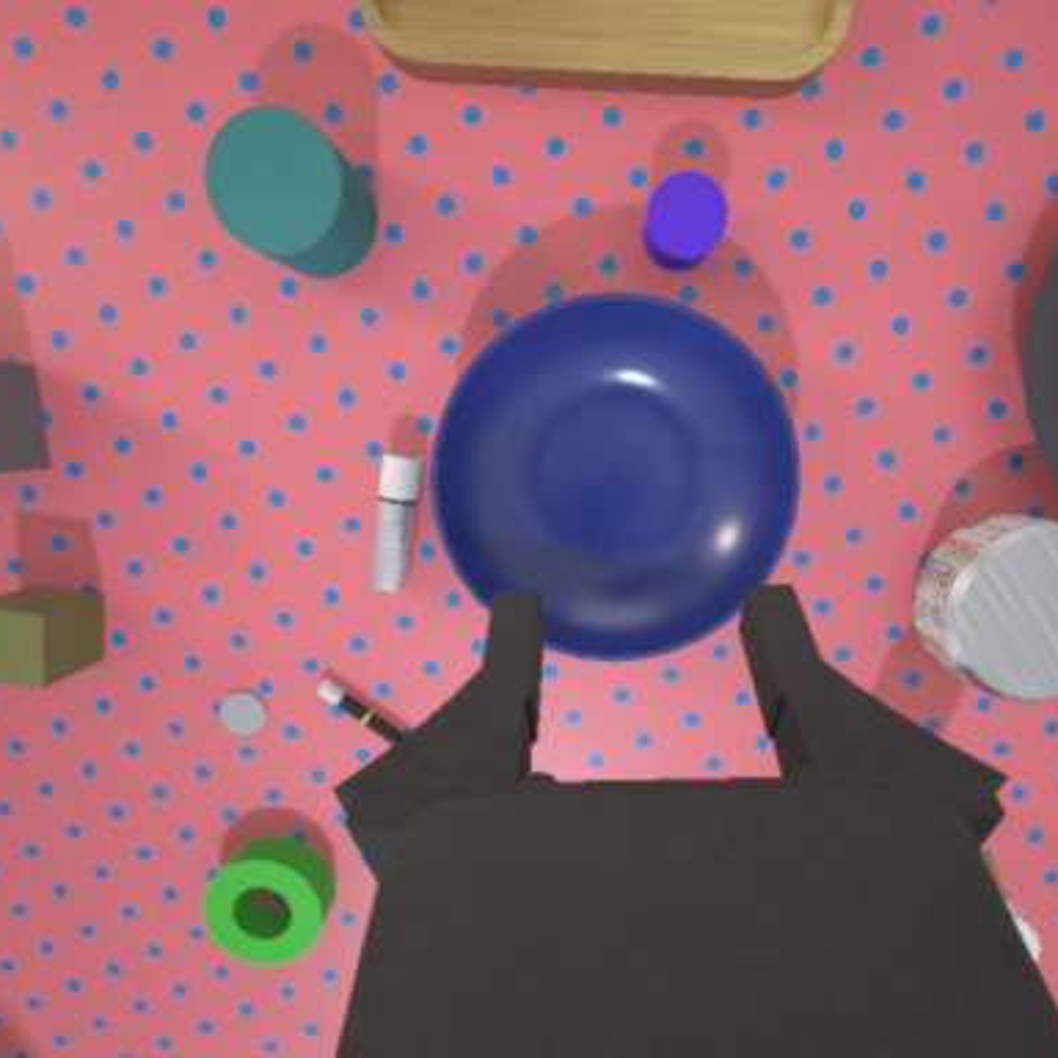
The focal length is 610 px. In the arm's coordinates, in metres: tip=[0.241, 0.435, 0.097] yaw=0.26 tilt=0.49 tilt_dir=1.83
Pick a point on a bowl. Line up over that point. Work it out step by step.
Bowl: pixel (615, 472)
Going straight down, the gripper lands at: (612, 502)
Error right in the image ~ 0.003 m
Error up in the image ~ 0.015 m
Image right, in the arm's axes = (cos(yaw), sin(yaw)) = (cos(0.26), sin(0.26)) = (0.966, 0.257)
Image up, in the arm's axes = (-sin(yaw), cos(yaw)) = (-0.257, 0.966)
Move = error right * image right + error up * image up = 0.003 * (0.966, 0.257) + 0.015 * (-0.257, 0.966) = (-0.001, 0.015) m
Target = tip + move = (0.241, 0.435) + (-0.001, 0.015) = (0.240, 0.450) m
Distance to move = sqrt((-0.001)**2 + 0.015**2) = 0.015 m
Lined up already (within 0.02 m)? 0.015 < 0.02, so yes
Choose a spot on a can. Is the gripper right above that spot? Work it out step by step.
Can: pixel (1023, 607)
Going straight down, the gripper lands at: (612, 502)
Error right in the image ~ 0.183 m
Error up in the image ~ -0.049 m
Image right, in the arm's axes = (cos(yaw), sin(yaw)) = (cos(0.26), sin(0.26)) = (0.966, 0.257)
Image up, in the arm's axes = (-sin(yaw), cos(yaw)) = (-0.257, 0.966)
Move = error right * image right + error up * image up = 0.183 * (0.966, 0.257) + (-0.049) * (-0.257, 0.966) = (0.189, 0.000) m
Target = tip + move = (0.241, 0.435) + (0.189, 0.000) = (0.430, 0.435) m
Distance to move = sqrt(0.189**2 + 0.000**2) = 0.189 m
Lined up (within 0.02 m)? 0.189 >= 0.02, so no
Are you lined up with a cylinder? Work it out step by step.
Cylinder: pixel (684, 221)
Going straight down, the gripper lands at: (612, 502)
Error right in the image ~ 0.033 m
Error up in the image ~ 0.122 m
Image right, in the arm's axes = (cos(yaw), sin(yaw)) = (cos(0.26), sin(0.26)) = (0.966, 0.257)
Image up, in the arm's axes = (-sin(yaw), cos(yaw)) = (-0.257, 0.966)
Move = error right * image right + error up * image up = 0.033 * (0.966, 0.257) + 0.122 * (-0.257, 0.966) = (0.001, 0.126) m
Target = tip + move = (0.241, 0.435) + (0.001, 0.126) = (0.242, 0.561) m
Distance to move = sqrt(0.001**2 + 0.126**2) = 0.126 m
Lined up (within 0.02 m)? 0.126 >= 0.02, so no
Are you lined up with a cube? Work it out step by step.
Cube: pixel (34, 635)
Going straight down, the gripper lands at: (612, 502)
Error right in the image ~ -0.268 m
Error up in the image ~ -0.050 m
Image right, in the arm's axes = (cos(yaw), sin(yaw)) = (cos(0.26), sin(0.26)) = (0.966, 0.257)
Image up, in the arm's axes = (-sin(yaw), cos(yaw)) = (-0.257, 0.966)
Move = error right * image right + error up * image up = -0.268 * (0.966, 0.257) + (-0.050) * (-0.257, 0.966) = (-0.246, -0.117) m
Target = tip + move = (0.241, 0.435) + (-0.246, -0.117) = (-0.005, 0.318) m
Distance to move = sqrt((-0.246)**2 + (-0.117)**2) = 0.272 m
Lined up (within 0.02 m)? 0.272 >= 0.02, so no
